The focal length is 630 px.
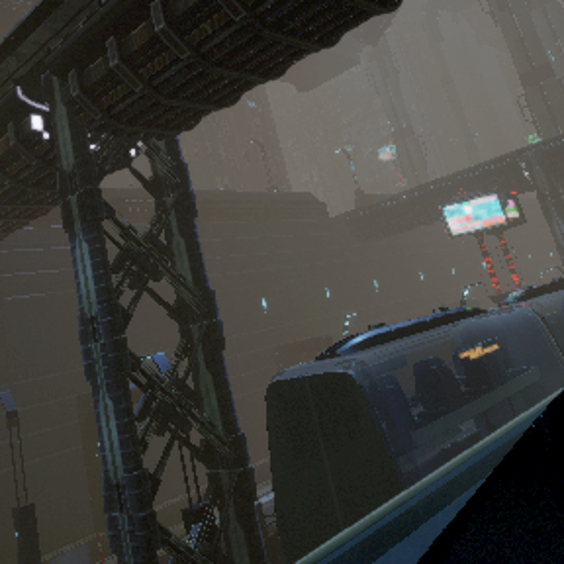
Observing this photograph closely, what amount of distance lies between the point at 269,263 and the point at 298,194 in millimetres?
7288

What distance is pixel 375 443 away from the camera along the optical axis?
10.2 meters

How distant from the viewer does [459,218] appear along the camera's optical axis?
28988 mm

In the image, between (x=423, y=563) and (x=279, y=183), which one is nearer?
(x=423, y=563)

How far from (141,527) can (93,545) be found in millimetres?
13550

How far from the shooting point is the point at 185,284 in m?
13.7

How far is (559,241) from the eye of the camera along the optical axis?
117 feet

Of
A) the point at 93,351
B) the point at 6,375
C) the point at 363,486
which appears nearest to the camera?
the point at 363,486

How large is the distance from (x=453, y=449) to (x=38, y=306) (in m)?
17.1

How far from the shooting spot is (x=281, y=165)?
58.8 metres

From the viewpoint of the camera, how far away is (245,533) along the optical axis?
13843 mm

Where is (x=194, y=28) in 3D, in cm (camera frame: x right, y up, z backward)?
(-146, 424, -977)

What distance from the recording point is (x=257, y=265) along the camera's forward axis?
35.6 m

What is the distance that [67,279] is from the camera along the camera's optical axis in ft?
86.3

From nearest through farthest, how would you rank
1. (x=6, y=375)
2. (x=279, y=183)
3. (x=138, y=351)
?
(x=6, y=375)
(x=138, y=351)
(x=279, y=183)

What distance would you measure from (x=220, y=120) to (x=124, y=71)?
41865mm

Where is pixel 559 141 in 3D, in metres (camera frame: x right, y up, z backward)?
(14.71, 7.76, -34.26)

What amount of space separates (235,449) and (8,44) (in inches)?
372

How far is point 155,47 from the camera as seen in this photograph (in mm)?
10337

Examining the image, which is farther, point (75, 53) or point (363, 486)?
point (75, 53)

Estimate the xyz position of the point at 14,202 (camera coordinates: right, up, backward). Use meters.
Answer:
(-6.96, 2.08, -15.61)

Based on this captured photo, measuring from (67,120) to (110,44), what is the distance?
2533mm

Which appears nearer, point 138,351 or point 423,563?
point 423,563
